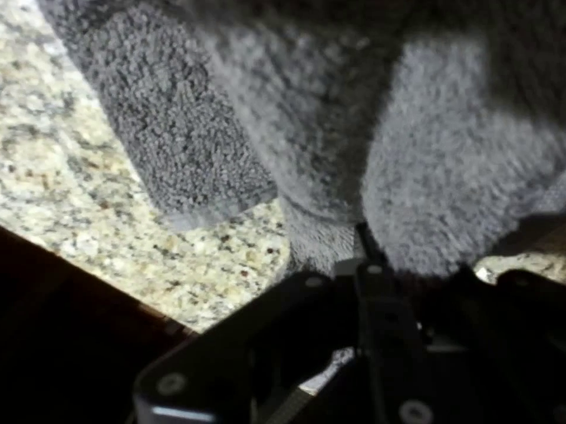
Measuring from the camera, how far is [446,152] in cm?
11.2

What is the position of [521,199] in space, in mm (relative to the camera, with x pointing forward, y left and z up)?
(108, -62, 3)

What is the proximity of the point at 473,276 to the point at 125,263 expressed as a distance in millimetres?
177

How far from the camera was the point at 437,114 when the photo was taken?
10.8 cm

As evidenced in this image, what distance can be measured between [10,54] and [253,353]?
0.173 m

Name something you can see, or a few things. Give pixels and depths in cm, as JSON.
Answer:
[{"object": "grey towel", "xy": [439, 159], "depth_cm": 11.4}, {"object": "granite counter", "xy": [20, 135], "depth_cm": 20.7}]

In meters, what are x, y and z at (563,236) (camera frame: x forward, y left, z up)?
(0.198, -0.134, -0.012)

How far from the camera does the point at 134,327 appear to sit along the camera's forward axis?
138.7cm

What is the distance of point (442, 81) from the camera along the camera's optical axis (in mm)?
104

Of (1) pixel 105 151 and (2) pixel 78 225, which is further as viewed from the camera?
(2) pixel 78 225

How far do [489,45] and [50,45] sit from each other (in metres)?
0.172

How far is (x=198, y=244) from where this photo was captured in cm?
22.3

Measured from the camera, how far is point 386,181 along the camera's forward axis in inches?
5.02

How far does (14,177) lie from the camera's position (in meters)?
0.217

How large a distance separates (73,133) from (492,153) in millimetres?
178

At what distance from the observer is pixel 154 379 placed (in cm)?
8.7

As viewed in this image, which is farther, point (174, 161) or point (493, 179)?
point (174, 161)

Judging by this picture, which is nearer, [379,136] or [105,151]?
[379,136]
